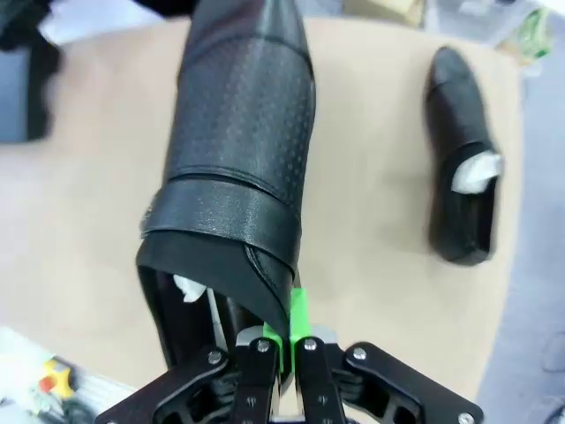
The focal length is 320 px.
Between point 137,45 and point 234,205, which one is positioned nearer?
point 234,205

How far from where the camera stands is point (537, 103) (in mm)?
1146

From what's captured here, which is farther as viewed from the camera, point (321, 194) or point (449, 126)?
point (321, 194)

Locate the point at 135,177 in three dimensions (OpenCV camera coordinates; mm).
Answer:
(-210, -51, 417)

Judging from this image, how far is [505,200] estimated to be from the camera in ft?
1.156

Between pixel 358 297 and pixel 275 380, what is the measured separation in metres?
0.317

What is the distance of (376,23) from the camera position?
1.205 feet

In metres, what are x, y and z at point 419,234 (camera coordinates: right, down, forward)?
(0.167, 0.025, 0.371)

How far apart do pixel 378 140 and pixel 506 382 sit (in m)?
1.568

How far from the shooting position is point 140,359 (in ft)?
1.406

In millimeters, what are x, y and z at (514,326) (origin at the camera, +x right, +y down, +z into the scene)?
(1078, 525, 1165)

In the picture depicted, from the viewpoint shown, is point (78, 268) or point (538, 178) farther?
point (538, 178)

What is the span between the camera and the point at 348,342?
387 mm

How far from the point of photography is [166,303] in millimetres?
121

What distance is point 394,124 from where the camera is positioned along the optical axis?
37.1 centimetres

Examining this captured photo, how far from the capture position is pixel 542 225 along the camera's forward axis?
115.4 centimetres

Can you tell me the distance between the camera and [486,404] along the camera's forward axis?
1.176 m

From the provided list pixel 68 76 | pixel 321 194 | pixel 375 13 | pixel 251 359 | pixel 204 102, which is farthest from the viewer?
pixel 375 13

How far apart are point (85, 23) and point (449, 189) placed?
6.638 ft

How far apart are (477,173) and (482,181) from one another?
0.054ft

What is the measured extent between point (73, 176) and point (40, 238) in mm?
141

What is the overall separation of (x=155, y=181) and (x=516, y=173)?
1.612 feet

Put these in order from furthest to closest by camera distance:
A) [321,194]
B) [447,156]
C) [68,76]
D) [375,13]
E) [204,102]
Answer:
[375,13]
[68,76]
[321,194]
[447,156]
[204,102]
